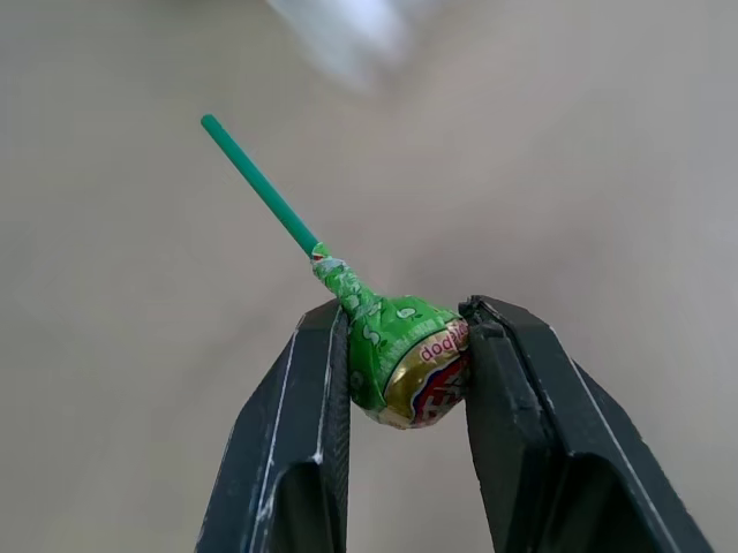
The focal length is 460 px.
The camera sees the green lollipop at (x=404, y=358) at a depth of 3in.
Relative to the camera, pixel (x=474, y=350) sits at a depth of 3in.
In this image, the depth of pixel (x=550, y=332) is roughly 3in.
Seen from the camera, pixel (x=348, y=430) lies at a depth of 3in.
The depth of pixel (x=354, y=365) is 3in.
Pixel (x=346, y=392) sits 3in from the camera.
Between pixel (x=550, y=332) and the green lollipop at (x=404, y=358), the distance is 1in.
